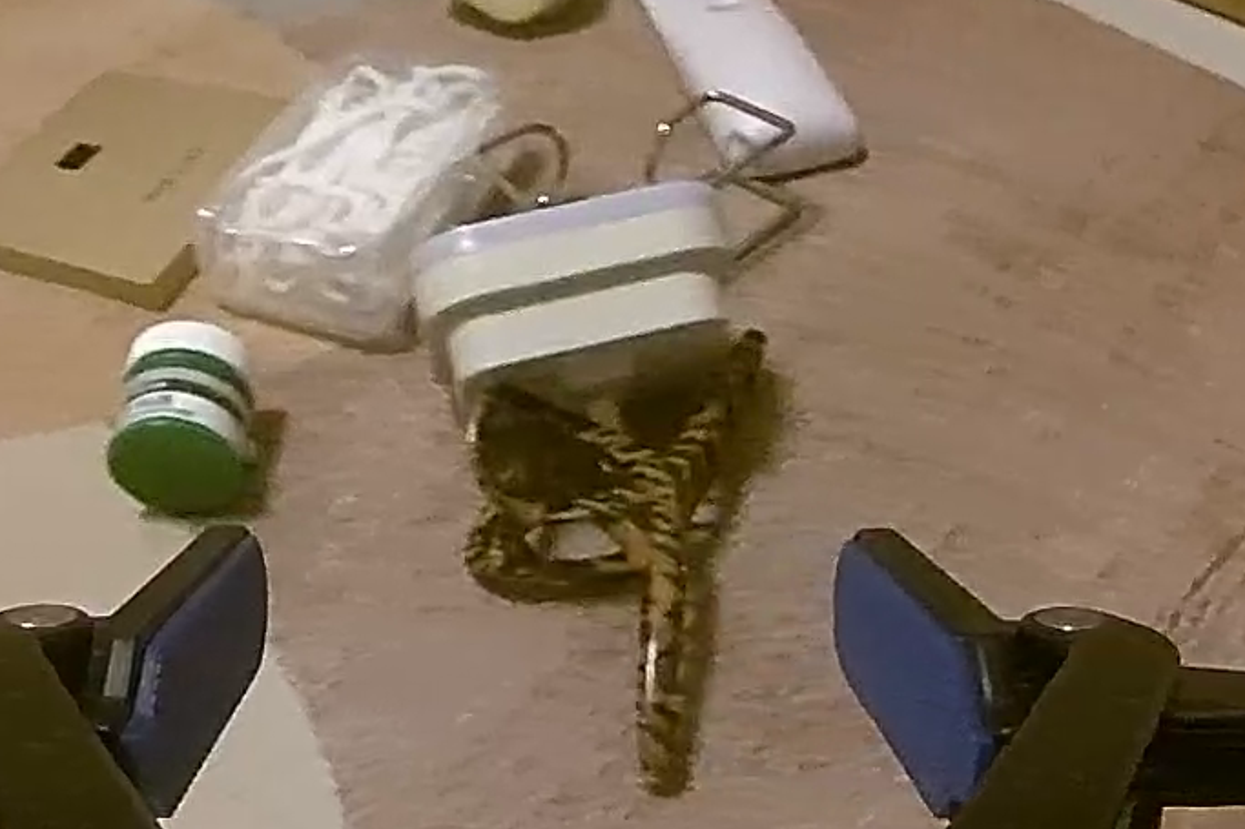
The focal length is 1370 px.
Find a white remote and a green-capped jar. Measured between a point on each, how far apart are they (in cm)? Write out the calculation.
White remote: pixel (737, 44), depth ~ 38.8 cm
Green-capped jar: pixel (183, 405), depth ~ 28.4 cm
Gap in the image plane ~ 16.1 cm
Depth gap = 38.8 - 28.4 = 10.4 cm
Straight-line distance = sqrt(gap in the image plane**2 + depth gap**2) = sqrt(16.1**2 + 10.4**2) = 19.2 cm
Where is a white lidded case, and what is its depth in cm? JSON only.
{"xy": [578, 292], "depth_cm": 26.3}
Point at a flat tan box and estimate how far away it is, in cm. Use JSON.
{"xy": [110, 183], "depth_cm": 38.3}
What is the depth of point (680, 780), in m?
0.231
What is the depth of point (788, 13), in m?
0.433
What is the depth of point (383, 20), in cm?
45.6
